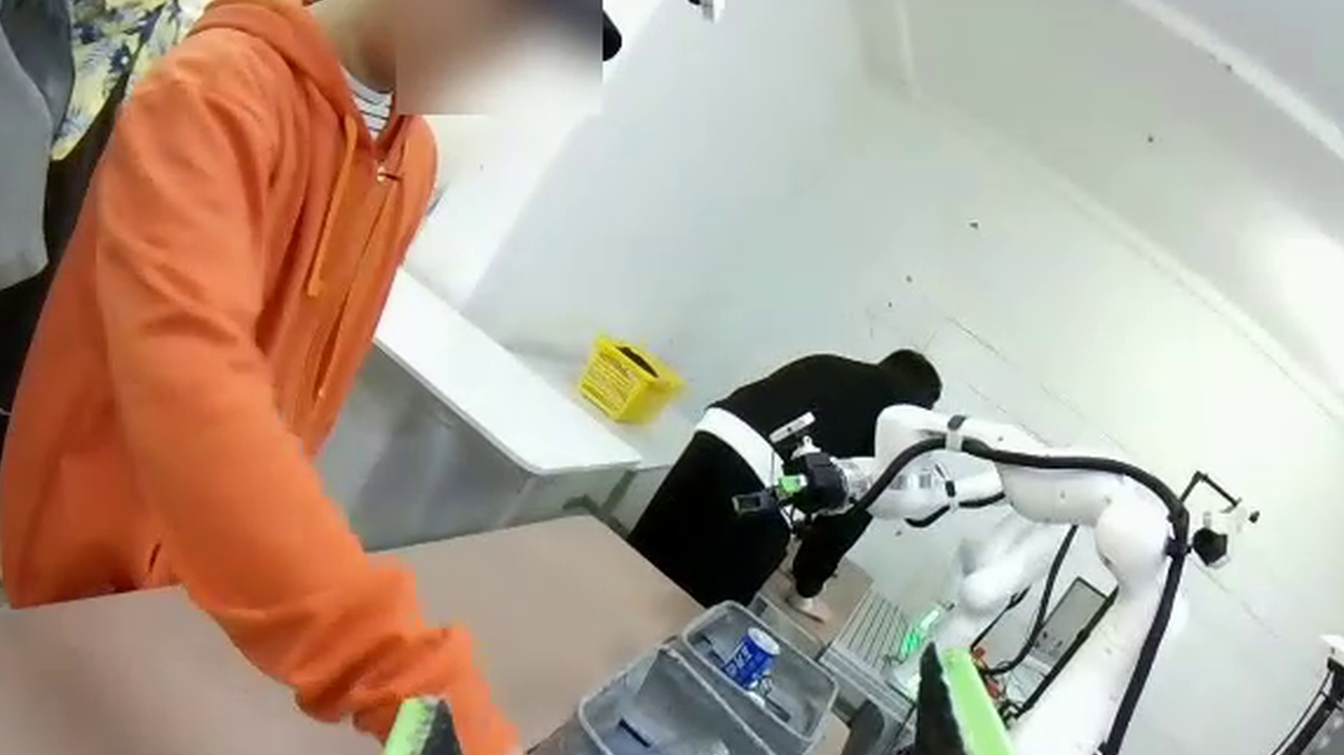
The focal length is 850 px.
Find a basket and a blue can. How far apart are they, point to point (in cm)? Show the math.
Basket: at (627, 378), depth: about 265.8 cm
Blue can: at (758, 653), depth: about 110.9 cm
Offset across the image: about 57.0 cm
Depth offset = 265.8 - 110.9 = 154.9 cm
Straight-line distance = sqrt(offset across the image^2 + depth offset^2) = sqrt(57.0^2 + 154.9^2) = 165.1 cm
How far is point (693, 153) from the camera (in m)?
2.806
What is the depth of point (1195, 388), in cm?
291.9
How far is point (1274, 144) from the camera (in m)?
2.040
